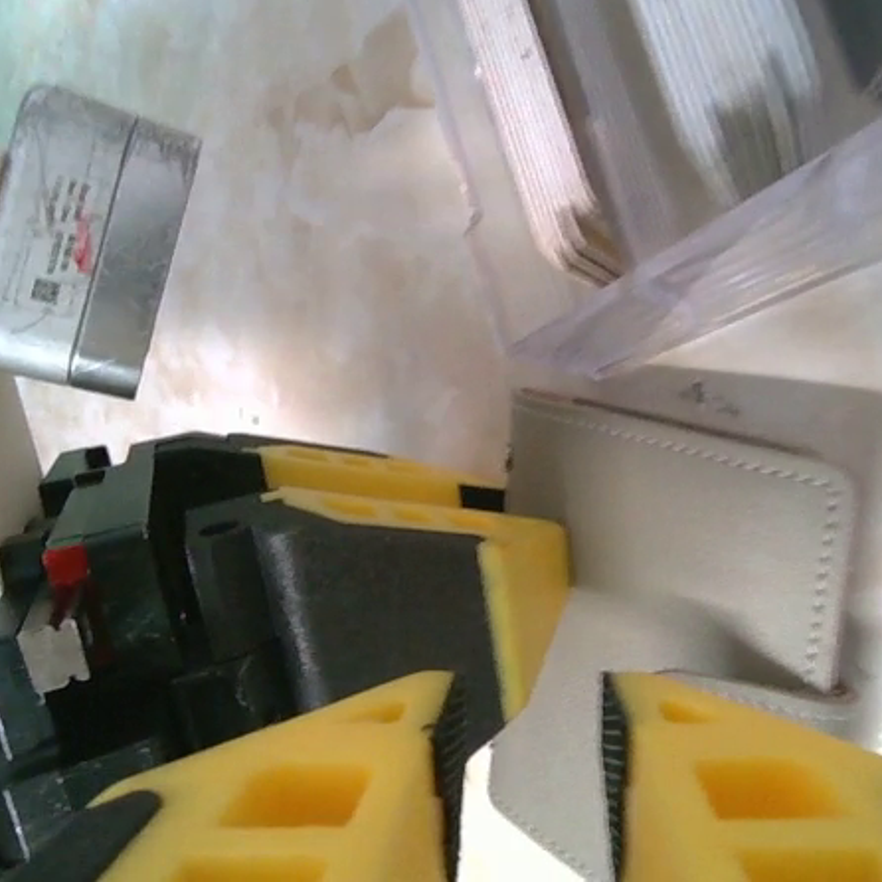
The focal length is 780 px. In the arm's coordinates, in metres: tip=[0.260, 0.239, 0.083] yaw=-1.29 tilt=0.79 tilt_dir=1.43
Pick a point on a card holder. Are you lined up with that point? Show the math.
Card holder: pixel (689, 527)
Going straight down, the gripper lands at: (775, 571)
Offset right in the picture ≈ -0.019 m
Offset up in the picture ≈ 0.004 m
Picture right, in the arm's axes = (cos(yaw), sin(yaw)) = (cos(-1.29), sin(-1.29)) = (0.277, -0.961)
Picture up, in the arm's axes = (-sin(yaw), cos(yaw)) = (0.961, 0.277)
Move = offset right × picture right + offset up × picture up = -0.019 × (0.277, -0.961) + 0.004 × (0.961, 0.277) = (-0.001, 0.019) m
New position = tip + move = (0.260, 0.239) + (-0.001, 0.019) = (0.259, 0.258) m
Length of the move = √((-0.001)² + 0.019²) = 0.019 m
Lined up (within 0.02 m)? 0.019 < 0.02, so yes
